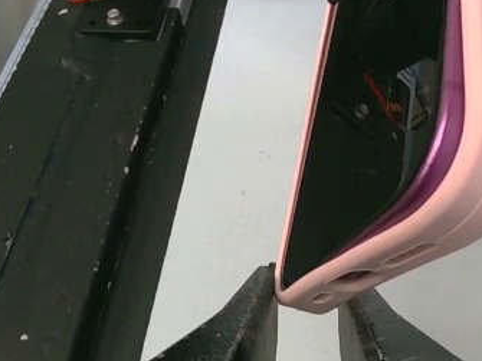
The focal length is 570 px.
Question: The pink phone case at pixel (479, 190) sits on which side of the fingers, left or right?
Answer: right

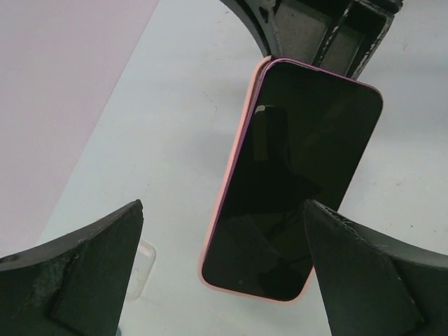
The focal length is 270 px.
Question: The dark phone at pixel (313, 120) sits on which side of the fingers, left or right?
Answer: right

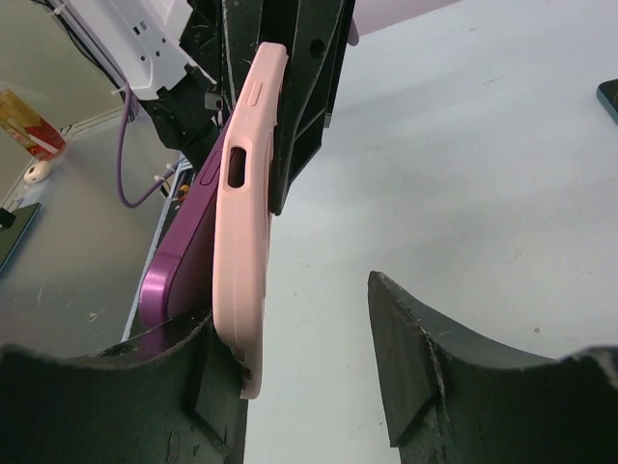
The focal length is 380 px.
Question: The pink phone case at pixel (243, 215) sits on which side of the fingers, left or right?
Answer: left

